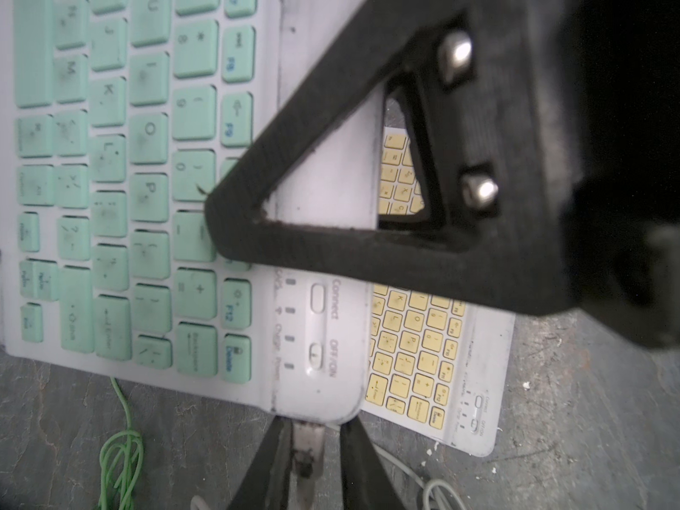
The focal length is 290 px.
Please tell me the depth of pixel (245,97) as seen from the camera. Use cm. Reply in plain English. The range from the camera to pixel (245,97) is 7.8 cm.
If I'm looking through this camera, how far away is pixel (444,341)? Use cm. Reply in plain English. The range from the camera to pixel (444,341) is 24.1 cm.
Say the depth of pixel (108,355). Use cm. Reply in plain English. Pixel (108,355) has a depth from the camera of 9.3 cm.
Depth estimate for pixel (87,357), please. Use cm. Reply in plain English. From the look of it, pixel (87,357) is 9.5 cm from the camera.
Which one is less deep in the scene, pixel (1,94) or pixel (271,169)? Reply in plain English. In the comparison between pixel (1,94) and pixel (271,169), the closer to the camera is pixel (271,169).
